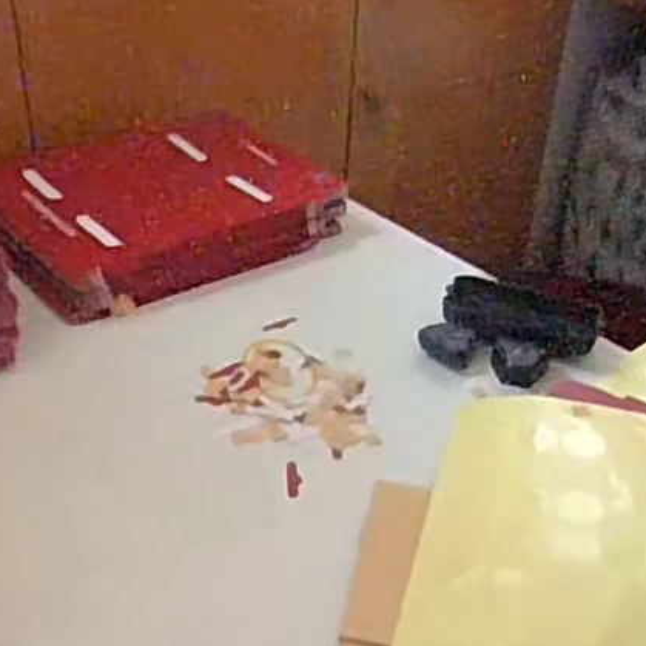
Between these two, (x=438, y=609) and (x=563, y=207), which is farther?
(x=563, y=207)

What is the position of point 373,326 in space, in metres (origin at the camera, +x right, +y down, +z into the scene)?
(0.037, 0.002, 0.654)

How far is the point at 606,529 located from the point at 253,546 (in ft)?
0.637

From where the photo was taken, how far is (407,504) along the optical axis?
49.9cm

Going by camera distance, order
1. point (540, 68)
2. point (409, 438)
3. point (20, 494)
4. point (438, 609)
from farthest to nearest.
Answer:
point (540, 68)
point (409, 438)
point (20, 494)
point (438, 609)

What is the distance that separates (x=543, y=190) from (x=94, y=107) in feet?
2.966

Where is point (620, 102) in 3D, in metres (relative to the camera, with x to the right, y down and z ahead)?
(0.453, -0.335, 1.371)

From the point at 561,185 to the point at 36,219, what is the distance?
1.020 meters

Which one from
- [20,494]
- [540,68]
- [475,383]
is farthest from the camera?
[540,68]

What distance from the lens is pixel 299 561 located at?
1.533 feet

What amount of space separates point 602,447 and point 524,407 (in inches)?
2.14

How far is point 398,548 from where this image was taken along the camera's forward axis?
47.3cm

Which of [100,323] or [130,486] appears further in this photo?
[100,323]

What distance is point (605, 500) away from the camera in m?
0.503

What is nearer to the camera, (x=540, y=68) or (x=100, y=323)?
(x=100, y=323)

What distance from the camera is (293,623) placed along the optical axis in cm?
43.3

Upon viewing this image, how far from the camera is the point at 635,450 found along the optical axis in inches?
20.98

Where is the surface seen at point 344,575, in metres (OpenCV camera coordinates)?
(0.011, 0.130, 0.459)

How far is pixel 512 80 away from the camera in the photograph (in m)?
1.467

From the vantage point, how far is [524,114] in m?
1.482

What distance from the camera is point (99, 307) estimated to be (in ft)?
2.108

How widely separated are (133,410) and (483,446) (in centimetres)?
21.7

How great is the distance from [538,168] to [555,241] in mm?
126
